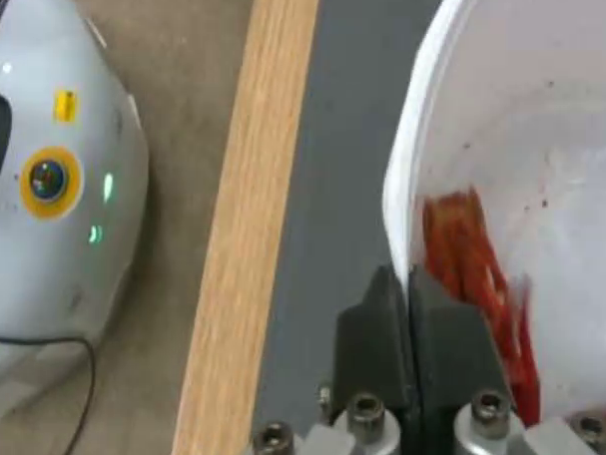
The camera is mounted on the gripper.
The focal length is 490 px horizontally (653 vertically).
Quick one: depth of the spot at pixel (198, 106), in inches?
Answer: Maybe 43.4 inches.
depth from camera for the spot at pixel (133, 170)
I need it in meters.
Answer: The spot at pixel (133, 170) sits about 0.919 meters away.
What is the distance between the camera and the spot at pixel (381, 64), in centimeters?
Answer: The depth is 23.6 centimeters.
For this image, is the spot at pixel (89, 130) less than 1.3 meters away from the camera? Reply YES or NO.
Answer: YES.
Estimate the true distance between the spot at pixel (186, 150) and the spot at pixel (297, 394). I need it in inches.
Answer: roughly 36.6 inches
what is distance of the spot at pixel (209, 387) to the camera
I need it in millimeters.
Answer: Close to 213 millimeters.
